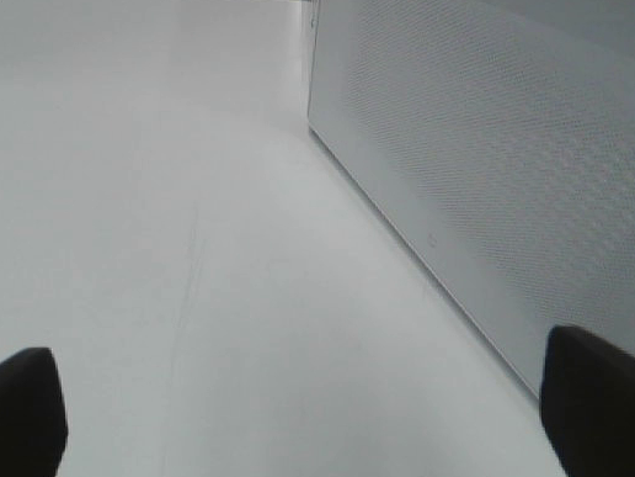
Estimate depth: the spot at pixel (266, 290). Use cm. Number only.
44

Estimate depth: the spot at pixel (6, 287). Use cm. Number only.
42

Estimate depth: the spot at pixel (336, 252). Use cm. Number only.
46

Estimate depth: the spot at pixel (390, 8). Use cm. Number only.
39

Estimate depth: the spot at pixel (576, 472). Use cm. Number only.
11

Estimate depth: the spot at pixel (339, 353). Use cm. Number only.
41

